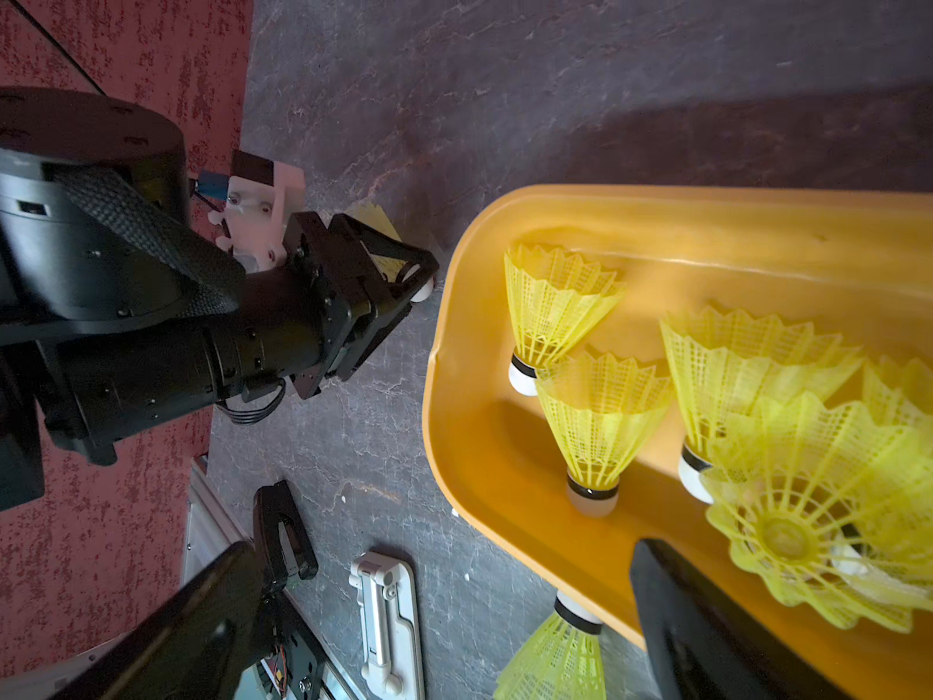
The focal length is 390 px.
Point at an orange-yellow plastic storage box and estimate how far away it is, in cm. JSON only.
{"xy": [891, 268], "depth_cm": 14.5}
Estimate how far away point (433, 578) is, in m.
0.316
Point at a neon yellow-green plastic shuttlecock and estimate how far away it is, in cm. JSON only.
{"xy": [818, 506], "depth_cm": 14.9}
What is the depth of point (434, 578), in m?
0.316
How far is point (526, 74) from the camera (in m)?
0.261
